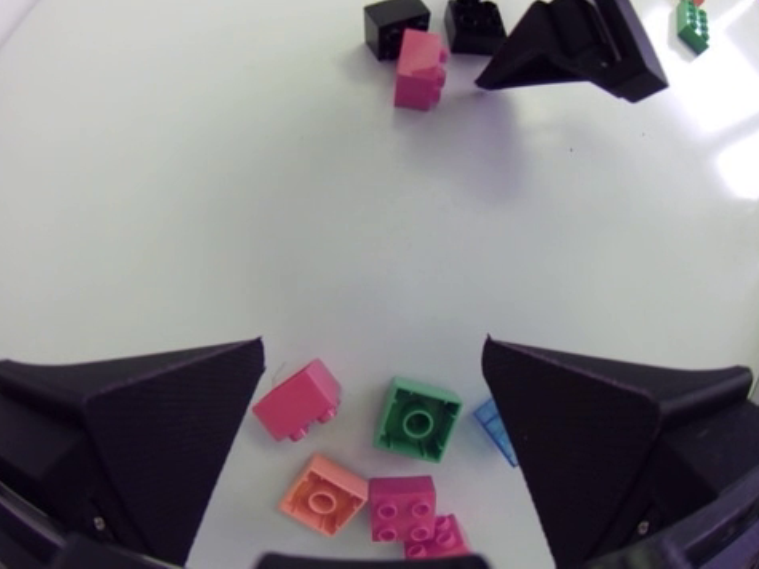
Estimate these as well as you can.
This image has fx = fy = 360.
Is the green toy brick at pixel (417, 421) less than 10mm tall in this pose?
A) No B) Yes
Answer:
A
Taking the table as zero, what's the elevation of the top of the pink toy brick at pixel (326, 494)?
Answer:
23mm
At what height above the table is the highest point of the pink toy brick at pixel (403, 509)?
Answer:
23mm
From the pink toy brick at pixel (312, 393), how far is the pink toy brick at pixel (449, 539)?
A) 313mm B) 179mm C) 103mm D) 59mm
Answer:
C
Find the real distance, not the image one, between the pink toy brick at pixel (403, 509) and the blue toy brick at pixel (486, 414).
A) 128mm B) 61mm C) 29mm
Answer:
B
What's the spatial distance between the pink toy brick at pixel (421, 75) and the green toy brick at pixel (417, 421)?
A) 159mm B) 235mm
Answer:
A
